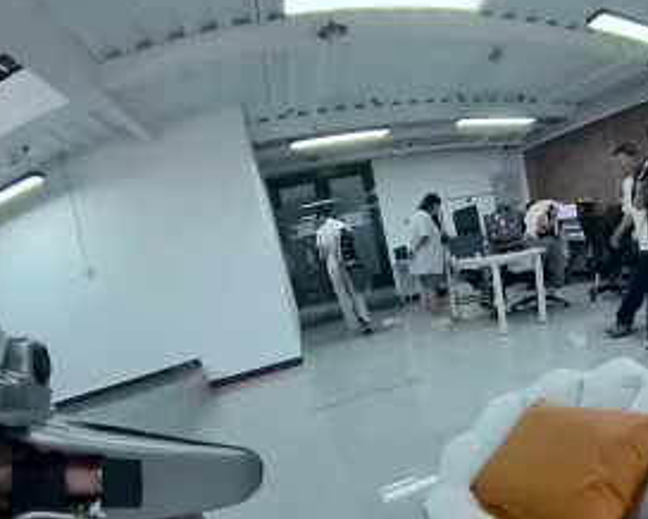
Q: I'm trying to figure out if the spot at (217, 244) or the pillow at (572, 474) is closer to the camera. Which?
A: the pillow at (572, 474)
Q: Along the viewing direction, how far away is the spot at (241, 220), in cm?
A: 392.7cm
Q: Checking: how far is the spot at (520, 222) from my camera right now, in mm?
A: 3061mm
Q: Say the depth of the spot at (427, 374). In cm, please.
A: 255.5cm
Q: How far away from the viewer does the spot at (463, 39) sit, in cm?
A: 292.4cm
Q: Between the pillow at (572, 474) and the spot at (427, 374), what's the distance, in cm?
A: 206.6cm
